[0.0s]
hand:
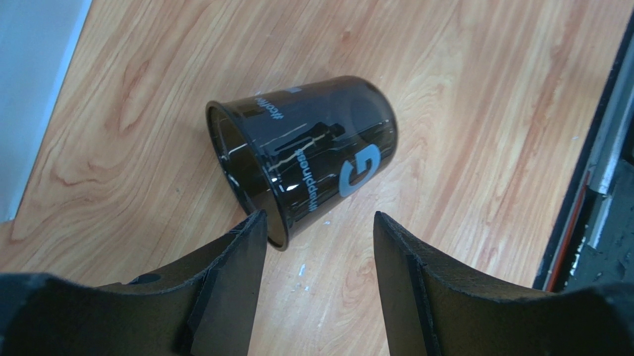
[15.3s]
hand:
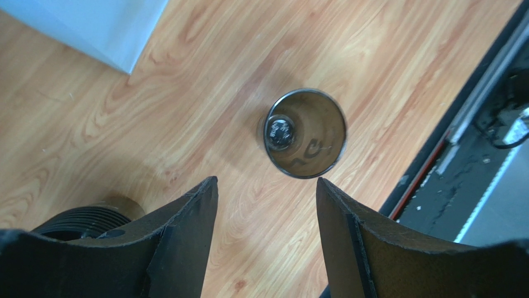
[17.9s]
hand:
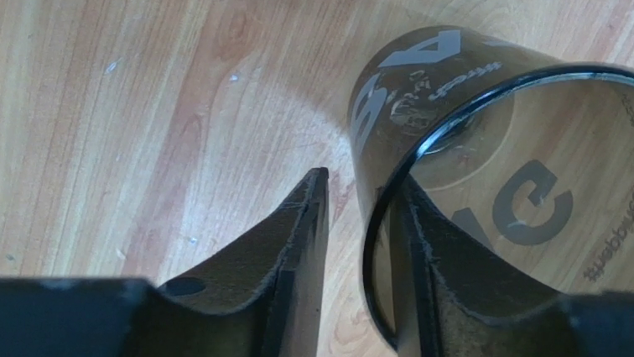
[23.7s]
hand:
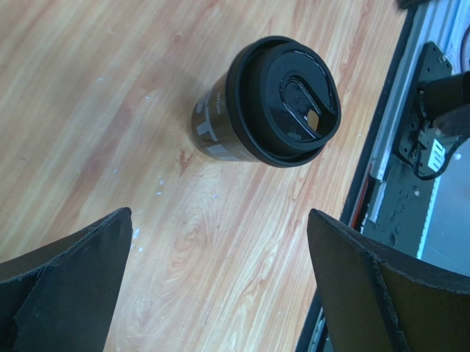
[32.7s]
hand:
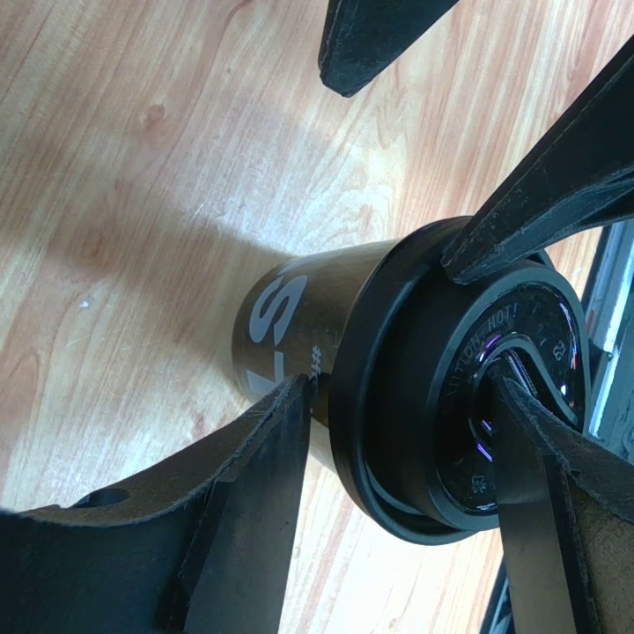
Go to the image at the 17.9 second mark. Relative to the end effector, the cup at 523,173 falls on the right.
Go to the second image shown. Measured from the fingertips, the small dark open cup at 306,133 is 8.4 in away.
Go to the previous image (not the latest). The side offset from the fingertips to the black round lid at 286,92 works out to 1.6 in right.
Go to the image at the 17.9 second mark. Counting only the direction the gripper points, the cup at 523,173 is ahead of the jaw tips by 1.0 in.
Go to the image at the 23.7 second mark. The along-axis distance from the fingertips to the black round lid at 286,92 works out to 3.7 in.
